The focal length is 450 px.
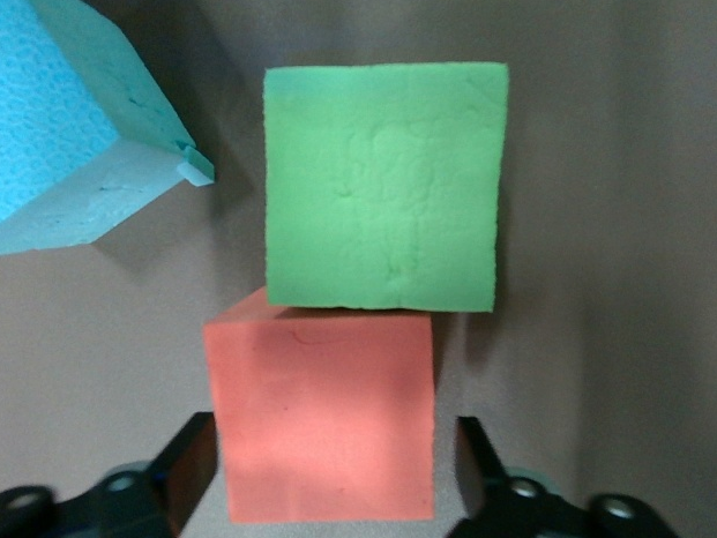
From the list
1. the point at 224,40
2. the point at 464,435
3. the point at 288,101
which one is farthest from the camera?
the point at 224,40

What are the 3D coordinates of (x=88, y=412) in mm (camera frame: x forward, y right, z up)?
(188, -114, -61)

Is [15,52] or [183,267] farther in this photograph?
[183,267]

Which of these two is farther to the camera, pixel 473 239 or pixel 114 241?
pixel 114 241

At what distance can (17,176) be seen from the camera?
0.114m

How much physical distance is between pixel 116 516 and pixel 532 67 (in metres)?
0.185

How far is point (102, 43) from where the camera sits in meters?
0.137

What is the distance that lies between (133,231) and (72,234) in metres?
0.024

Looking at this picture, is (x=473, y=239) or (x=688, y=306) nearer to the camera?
(x=473, y=239)

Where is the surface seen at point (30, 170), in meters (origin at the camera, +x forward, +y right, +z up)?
(0.114, -0.083, 0.025)

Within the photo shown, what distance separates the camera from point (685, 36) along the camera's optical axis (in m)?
0.159

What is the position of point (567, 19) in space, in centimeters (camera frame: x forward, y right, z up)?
(16.0, 7.5, 9.0)

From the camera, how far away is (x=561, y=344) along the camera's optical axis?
0.576 feet

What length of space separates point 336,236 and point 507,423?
0.119 metres

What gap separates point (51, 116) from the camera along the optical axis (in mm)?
111

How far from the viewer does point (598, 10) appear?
0.159 meters

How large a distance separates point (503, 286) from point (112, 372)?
0.536 feet

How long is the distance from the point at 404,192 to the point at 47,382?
17.5 cm

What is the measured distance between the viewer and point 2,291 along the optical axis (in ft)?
0.599

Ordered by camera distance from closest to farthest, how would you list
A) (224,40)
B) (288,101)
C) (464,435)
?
(288,101) < (464,435) < (224,40)

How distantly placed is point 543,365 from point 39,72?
0.614 ft

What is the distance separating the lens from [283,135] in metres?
0.108

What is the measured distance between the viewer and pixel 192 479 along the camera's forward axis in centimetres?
13.4
